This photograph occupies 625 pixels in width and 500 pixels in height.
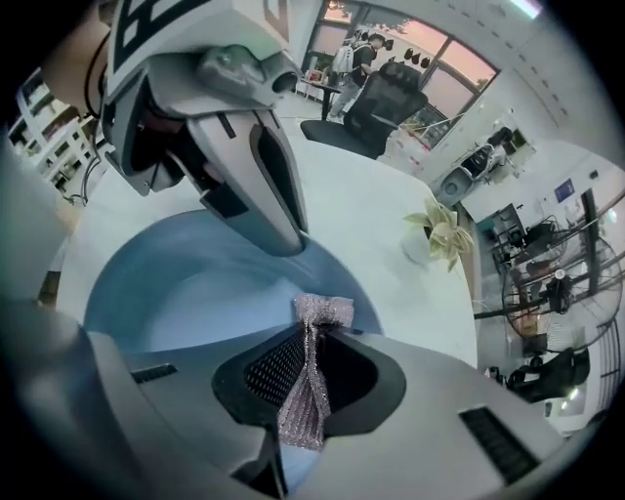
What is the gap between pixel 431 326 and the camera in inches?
6.21

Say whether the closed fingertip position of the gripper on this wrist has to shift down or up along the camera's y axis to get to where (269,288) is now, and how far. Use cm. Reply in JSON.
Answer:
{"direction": "up", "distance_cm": 2.1}

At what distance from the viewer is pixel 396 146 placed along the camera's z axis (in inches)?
77.98

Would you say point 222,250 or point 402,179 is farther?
point 402,179

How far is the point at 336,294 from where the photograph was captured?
11.8cm

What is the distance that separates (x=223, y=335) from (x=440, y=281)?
0.299 m

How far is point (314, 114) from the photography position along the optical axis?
2006 mm

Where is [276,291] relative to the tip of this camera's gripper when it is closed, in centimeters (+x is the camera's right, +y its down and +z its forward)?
(-2.5, -1.9, 1.7)

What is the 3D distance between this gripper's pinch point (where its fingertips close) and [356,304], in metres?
0.045

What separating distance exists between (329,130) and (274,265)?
47.30 inches

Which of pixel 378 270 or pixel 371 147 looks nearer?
pixel 378 270

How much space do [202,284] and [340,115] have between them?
10.251 ft

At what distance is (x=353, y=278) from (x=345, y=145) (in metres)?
1.072

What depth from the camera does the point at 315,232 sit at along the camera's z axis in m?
0.162

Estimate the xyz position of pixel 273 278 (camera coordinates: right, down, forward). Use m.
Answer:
(-0.035, 0.024, 0.127)

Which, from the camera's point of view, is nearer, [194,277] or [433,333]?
[194,277]

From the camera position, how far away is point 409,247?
0.176 metres

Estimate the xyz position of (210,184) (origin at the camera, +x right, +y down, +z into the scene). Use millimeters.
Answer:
(-52, -34, 61)

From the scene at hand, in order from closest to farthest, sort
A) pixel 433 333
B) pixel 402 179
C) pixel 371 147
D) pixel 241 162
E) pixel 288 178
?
pixel 241 162, pixel 288 178, pixel 433 333, pixel 402 179, pixel 371 147

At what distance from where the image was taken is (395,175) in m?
0.275

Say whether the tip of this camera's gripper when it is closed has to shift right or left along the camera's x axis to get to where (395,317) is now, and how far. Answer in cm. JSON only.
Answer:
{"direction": "right", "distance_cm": 10.2}

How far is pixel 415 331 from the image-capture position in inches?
5.87

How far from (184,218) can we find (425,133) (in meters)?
3.362

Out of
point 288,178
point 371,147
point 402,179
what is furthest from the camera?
point 371,147

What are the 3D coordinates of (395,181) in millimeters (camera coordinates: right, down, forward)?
(171, -147, 265)

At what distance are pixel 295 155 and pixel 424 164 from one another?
9.268 ft

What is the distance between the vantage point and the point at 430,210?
0.146 metres
